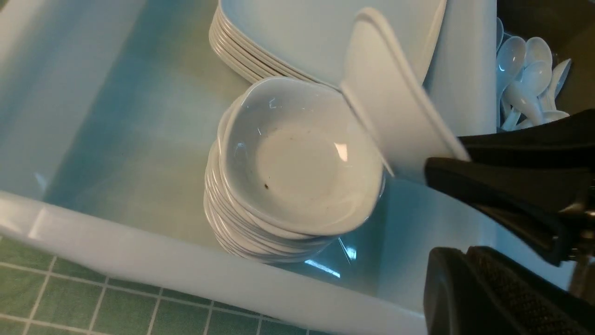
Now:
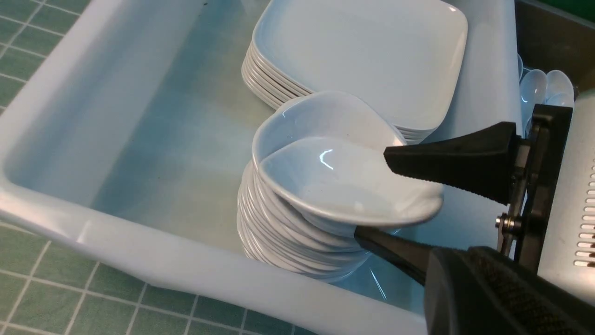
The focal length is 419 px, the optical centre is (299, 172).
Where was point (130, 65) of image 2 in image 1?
[85, 32]
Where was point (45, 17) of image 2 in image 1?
out of view
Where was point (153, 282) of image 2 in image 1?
[114, 276]
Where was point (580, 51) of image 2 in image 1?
[561, 16]
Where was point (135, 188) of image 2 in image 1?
[98, 164]
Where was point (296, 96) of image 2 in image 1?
[267, 66]
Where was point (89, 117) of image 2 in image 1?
[40, 92]
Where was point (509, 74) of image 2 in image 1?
[487, 46]
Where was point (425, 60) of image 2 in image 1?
[402, 27]
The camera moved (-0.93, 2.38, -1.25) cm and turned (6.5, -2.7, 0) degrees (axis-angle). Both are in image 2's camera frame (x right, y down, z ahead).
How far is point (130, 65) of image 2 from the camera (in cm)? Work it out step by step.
Same point in image 1: (85, 32)
Lens distortion: small
Without the rotation = (85, 32) rotated by (-6.5, 2.7, 0) degrees = (115, 86)
Shift in y = 86 - 65 = 21 px
Pixels from centre = 86 - 172 = -86 px
Depth = (focal length * move down - pixels from centre * move ahead) / shift = (419 * 2.38 - (-86) * (-1.25)) / 21 = (997.22 - 107.5) / 21 = 889.72 / 21 = 42.4 cm
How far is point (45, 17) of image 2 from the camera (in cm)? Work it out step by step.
Same point in image 1: out of view, so can't triangulate
Depth ~ 51.6 cm
